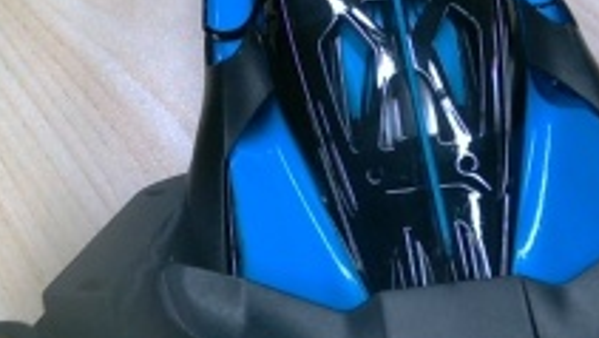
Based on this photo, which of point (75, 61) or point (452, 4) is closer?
point (452, 4)

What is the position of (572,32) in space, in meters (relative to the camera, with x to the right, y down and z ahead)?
(0.038, -0.019, 0.082)

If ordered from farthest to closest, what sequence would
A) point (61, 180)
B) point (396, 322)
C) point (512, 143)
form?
point (61, 180)
point (512, 143)
point (396, 322)

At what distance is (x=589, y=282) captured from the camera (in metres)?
0.06

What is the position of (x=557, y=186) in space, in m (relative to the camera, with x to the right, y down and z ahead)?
(0.035, 0.002, 0.079)

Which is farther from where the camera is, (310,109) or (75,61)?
(75,61)

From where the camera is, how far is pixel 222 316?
0.07m

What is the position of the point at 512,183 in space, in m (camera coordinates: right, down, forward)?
(0.029, 0.002, 0.082)

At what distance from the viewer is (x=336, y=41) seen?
0.301ft

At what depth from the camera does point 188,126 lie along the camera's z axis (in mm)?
126

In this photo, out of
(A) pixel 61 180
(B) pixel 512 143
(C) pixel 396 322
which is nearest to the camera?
(C) pixel 396 322

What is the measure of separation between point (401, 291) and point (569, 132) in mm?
33

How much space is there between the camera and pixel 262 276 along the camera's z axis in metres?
0.07

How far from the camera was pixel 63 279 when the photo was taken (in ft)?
0.23

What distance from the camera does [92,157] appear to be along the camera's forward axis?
125mm

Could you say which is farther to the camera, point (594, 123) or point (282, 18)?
point (282, 18)

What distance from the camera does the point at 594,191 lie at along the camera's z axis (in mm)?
71

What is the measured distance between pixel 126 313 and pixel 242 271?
13 millimetres

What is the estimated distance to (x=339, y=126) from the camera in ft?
0.29

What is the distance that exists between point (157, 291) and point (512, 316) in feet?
0.13

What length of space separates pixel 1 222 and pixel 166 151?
32 millimetres

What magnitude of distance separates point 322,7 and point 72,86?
0.213ft
